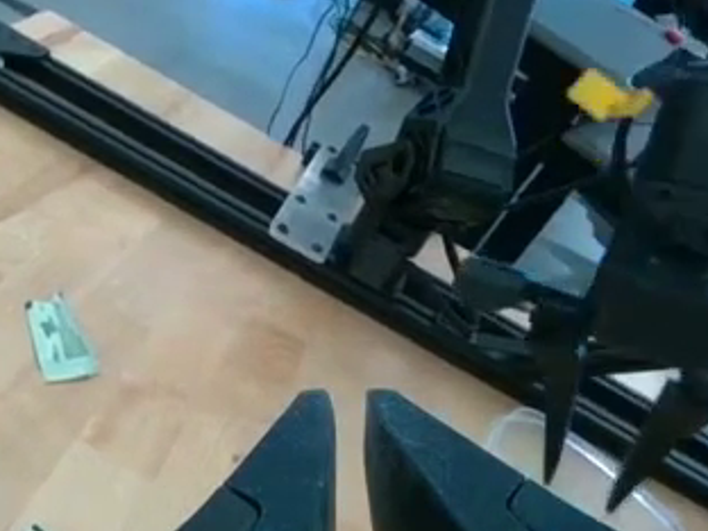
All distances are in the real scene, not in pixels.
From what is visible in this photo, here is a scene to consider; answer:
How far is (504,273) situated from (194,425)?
0.638 feet

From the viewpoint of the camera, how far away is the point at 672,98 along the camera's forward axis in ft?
1.140

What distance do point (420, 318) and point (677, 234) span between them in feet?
0.866

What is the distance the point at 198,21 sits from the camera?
2928mm

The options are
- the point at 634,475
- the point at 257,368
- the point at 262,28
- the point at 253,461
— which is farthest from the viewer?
the point at 262,28

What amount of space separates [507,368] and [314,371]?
16.4 cm

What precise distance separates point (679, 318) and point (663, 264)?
0.97 inches

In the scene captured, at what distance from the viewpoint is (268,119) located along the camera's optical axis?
8.555 ft

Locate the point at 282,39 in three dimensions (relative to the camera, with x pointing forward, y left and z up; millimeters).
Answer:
(3179, 317, 973)

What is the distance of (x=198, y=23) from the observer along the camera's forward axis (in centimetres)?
291.0

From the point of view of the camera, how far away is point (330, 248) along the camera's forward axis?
0.580 meters

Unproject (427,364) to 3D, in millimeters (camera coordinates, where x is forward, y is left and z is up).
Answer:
(568, -54, -75)

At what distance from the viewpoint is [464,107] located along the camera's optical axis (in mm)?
502

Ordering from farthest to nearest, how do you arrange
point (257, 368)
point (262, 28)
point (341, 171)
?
point (262, 28) → point (341, 171) → point (257, 368)

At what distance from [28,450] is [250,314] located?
0.632 ft

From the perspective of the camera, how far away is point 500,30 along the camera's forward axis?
504 millimetres

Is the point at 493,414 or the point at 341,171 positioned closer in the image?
the point at 493,414

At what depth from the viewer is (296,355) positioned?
50.5 cm

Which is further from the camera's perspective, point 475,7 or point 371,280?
point 371,280

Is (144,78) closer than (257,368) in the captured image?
No

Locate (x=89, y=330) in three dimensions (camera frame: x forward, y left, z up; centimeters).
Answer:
(43.0, 16.1, -3.9)

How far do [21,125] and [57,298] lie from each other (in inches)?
7.10

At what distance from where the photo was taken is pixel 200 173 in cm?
58.9
